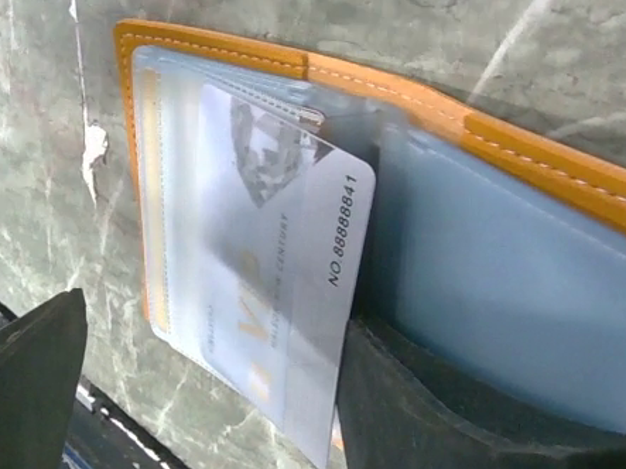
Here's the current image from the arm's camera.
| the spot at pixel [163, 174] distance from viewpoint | 6in |
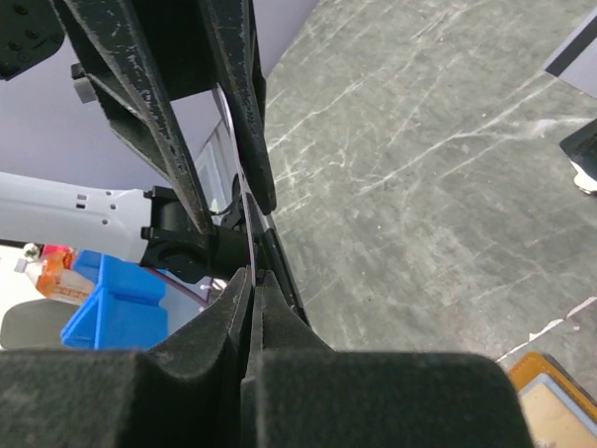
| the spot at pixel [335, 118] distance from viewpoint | 19in |
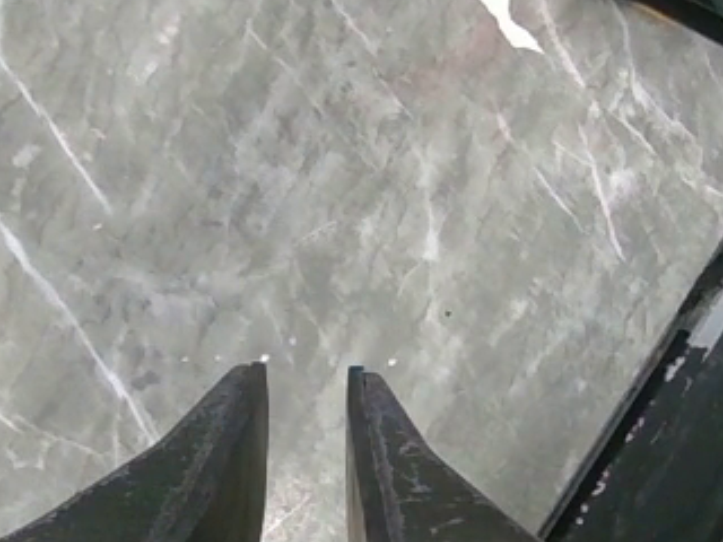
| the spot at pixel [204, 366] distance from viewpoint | 12in |
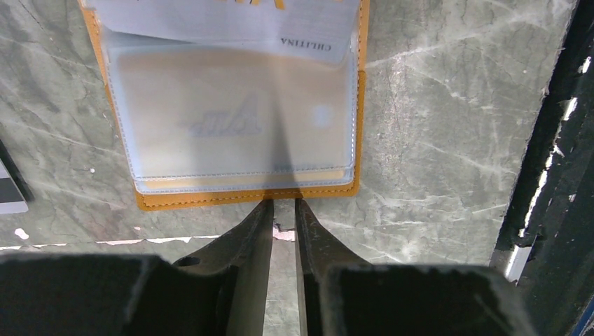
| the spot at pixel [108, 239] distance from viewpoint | 6in |
